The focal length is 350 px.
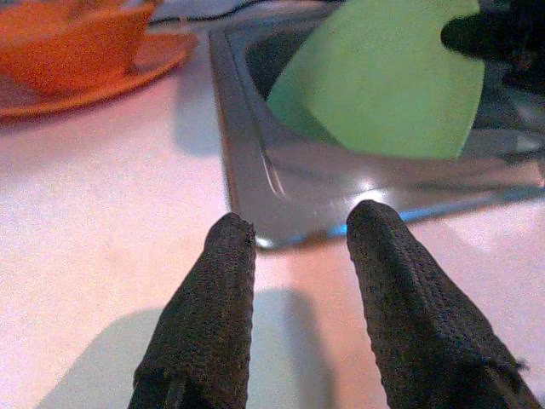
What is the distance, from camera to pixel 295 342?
11.4cm

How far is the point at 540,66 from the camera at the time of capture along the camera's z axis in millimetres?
170

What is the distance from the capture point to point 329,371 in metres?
0.106

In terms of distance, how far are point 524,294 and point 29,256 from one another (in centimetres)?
20.4

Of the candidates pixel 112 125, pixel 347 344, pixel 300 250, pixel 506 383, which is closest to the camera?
pixel 506 383

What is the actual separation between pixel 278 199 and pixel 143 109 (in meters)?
0.165

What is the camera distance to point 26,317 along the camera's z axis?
0.130 m

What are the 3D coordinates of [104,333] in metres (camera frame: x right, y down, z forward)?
(-0.061, 0.045, 0.123)

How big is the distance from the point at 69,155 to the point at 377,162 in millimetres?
194

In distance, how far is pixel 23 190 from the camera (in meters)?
0.198

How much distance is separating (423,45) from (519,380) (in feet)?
0.726

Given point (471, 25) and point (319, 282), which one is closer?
point (319, 282)

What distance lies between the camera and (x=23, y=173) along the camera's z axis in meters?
0.212

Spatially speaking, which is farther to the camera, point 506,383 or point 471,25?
point 471,25

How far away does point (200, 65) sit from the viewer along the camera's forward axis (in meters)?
0.343

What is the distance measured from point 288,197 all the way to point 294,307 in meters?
0.059

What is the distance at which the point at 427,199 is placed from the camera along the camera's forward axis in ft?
0.513

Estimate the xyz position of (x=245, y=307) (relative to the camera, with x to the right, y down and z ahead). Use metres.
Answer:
(-0.006, 0.021, 0.075)

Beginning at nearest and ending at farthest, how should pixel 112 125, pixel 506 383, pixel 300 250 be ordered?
pixel 506 383 < pixel 300 250 < pixel 112 125

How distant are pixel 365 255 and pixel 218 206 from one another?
95mm

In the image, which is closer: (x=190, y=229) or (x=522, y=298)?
(x=522, y=298)

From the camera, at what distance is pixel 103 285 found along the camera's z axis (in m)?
0.138

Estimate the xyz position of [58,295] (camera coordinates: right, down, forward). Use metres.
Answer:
(-0.087, 0.035, 0.136)
